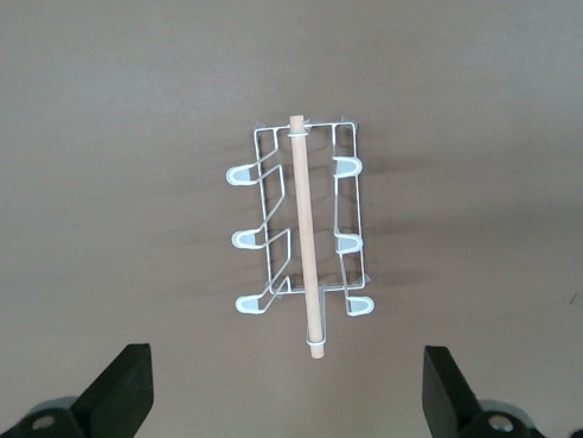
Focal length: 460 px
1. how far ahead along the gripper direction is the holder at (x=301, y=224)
29.0 cm.
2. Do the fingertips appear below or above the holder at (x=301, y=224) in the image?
Below.
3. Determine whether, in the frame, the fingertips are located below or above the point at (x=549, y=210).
Below.
